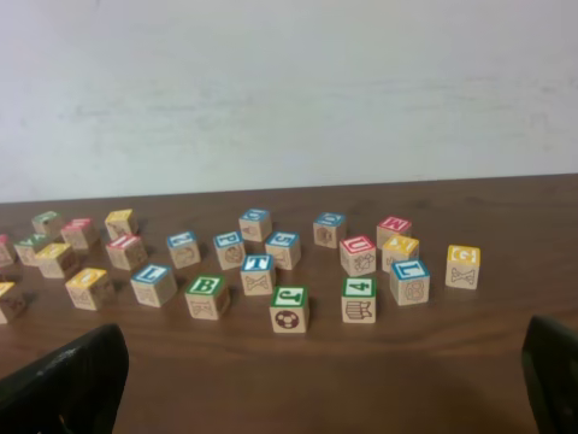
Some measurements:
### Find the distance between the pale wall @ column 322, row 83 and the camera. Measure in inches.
21.9 inches.

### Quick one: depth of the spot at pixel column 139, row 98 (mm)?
603 millimetres.

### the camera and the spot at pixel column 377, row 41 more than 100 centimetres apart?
No.

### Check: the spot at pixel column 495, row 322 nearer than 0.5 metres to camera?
Yes.

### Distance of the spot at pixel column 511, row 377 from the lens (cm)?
27.8 centimetres.

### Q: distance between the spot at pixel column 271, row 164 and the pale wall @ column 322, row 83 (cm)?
14.7 centimetres.

